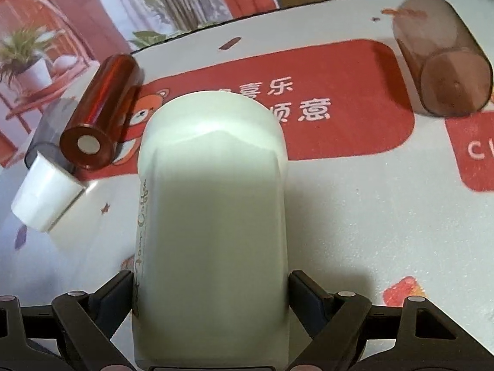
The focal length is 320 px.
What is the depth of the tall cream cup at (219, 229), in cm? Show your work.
Actual span ~ 6.1 cm
Endpoints: (137, 230), (286, 229)
Span in the image = sqrt((286 - 137)**2 + (230 - 229)**2) = 149 px
Distance from the camera = focal length * actual span / span in the image = 320 * 6.1 / 149 = 13.1 cm
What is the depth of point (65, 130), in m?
0.31
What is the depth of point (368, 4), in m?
0.34
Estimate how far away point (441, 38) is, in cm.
15.6
